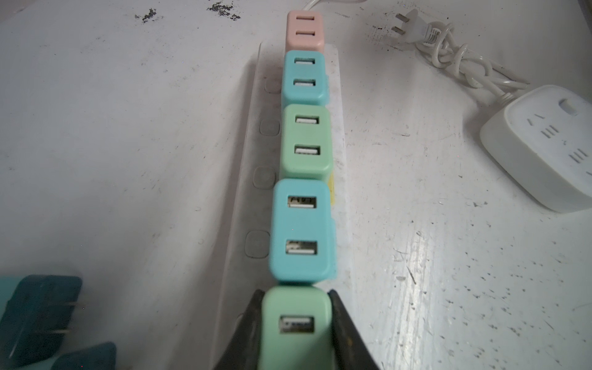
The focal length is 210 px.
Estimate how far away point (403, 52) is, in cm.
25.8
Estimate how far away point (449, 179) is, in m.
0.186
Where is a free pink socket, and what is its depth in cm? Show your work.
Position in the image: (305, 34)
Endpoints: (286, 31), (323, 31)
Apparent span = 323 − 286 = 37 px
Actual span ≈ 2.5 cm
Distance from the camera = focal length × actual span / apparent span = 210 × 2.5 / 37 = 14.2 cm
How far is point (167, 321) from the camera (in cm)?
13.3
